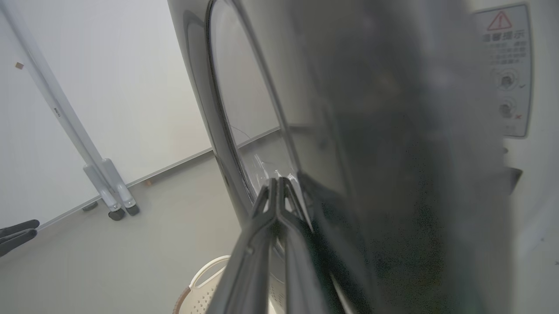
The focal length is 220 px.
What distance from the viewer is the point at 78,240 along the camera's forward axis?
0.812 meters

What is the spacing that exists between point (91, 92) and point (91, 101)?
3.7 centimetres

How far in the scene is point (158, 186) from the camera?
1.066 m

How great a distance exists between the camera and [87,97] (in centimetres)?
88.4

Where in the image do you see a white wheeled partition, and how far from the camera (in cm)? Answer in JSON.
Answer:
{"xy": [108, 192], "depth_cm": 104.5}

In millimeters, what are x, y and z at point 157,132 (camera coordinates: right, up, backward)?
(-605, 118, -1078)

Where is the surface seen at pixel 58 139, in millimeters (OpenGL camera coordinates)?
(-949, 73, -892)

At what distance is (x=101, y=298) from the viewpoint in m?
0.588

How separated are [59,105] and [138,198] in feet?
1.657

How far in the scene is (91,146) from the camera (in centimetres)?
96.6

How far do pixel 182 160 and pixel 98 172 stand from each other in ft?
1.261

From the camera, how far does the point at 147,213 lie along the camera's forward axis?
2.943 ft

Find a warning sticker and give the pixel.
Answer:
[507,69]

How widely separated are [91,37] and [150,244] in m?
0.843

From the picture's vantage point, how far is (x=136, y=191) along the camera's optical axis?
1062mm

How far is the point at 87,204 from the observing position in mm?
1020

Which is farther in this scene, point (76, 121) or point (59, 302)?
point (76, 121)

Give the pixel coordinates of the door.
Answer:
[393,174]

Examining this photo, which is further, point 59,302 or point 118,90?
point 118,90
